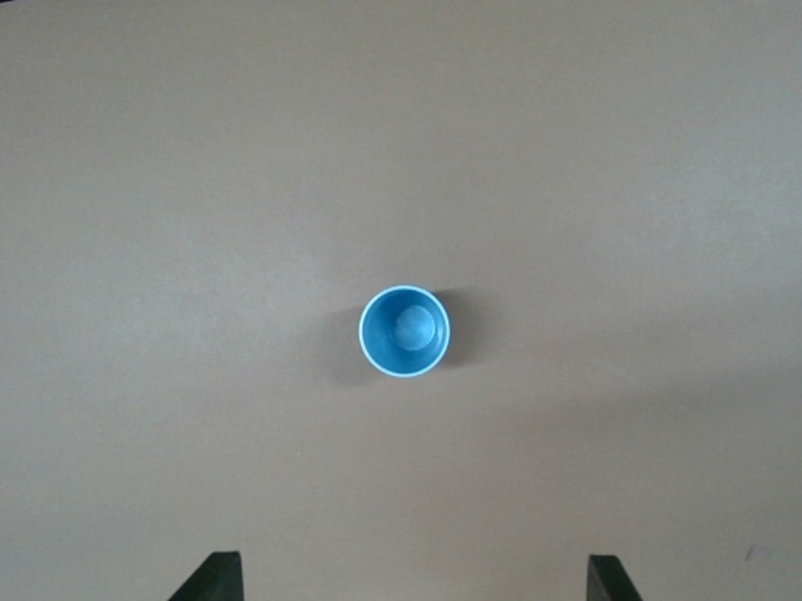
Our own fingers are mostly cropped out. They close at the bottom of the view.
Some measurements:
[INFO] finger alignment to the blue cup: Left by 3.7 centimetres / up by 6.8 centimetres
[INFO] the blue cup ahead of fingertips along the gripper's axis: 44.0 centimetres
